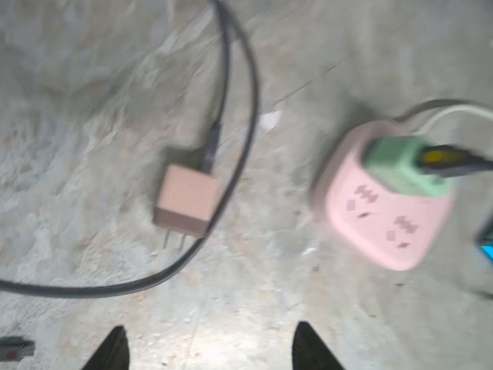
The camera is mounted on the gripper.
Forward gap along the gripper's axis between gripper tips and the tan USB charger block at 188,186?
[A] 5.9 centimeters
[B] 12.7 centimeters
[B]
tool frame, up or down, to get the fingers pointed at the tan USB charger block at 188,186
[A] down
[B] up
[A]
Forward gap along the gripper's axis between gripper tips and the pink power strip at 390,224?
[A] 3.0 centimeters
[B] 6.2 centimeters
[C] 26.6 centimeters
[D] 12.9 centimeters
[D]
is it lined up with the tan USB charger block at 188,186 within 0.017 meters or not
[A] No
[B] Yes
[A]
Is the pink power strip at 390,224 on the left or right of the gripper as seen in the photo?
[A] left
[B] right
[B]
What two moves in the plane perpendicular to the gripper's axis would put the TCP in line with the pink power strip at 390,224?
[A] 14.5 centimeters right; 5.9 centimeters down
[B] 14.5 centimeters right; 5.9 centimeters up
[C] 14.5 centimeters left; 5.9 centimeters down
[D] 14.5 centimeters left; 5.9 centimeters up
[A]
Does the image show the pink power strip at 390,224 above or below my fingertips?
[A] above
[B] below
[A]
